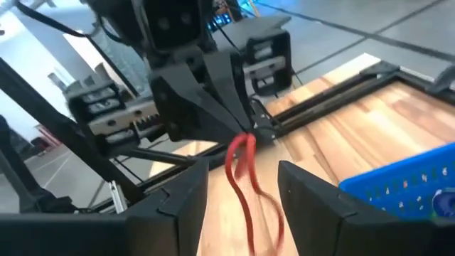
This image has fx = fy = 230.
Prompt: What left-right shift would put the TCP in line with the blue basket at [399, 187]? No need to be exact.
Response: 13 cm to the right, more or less.

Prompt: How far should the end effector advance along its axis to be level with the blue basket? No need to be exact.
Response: 6 cm ahead.

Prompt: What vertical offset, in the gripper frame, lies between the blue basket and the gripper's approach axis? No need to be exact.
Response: Approximately 5 cm down.

